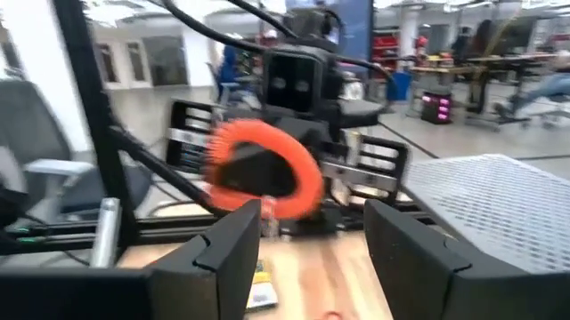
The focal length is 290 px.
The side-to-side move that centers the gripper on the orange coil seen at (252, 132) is 2.6 cm left.
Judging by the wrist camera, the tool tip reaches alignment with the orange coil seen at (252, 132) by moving up.
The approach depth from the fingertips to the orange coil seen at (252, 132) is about 3.3 cm.
